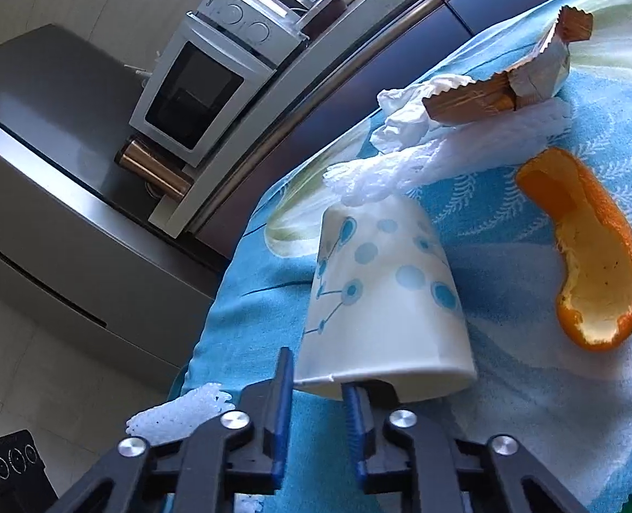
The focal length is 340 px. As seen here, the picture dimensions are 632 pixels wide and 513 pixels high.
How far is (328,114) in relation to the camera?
1.759 ft

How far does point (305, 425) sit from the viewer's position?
158 millimetres

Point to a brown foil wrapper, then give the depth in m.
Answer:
(513, 82), 0.083 m

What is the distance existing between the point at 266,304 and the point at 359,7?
1.461 ft

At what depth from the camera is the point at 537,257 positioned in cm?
11.0

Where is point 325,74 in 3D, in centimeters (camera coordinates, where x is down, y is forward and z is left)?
(-29.6, 48.8, -1.5)

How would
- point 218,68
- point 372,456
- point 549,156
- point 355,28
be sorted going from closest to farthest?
point 372,456 → point 549,156 → point 355,28 → point 218,68

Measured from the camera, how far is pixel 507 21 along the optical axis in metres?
0.189

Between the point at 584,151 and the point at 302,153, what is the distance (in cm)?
52.4

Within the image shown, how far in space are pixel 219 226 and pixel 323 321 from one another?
0.673m

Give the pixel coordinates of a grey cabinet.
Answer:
[37, 202]

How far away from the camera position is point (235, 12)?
572mm

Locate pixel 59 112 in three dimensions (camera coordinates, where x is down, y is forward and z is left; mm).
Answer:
(-423, 679, 722)

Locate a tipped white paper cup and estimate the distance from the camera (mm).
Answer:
(381, 300), 104 mm

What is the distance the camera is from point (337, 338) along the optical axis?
106 mm

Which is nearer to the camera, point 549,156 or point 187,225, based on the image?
point 549,156

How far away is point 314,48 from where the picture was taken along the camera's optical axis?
0.453 m

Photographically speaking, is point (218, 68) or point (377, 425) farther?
point (218, 68)

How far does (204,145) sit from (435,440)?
34.69 inches

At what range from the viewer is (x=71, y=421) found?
3.423 ft
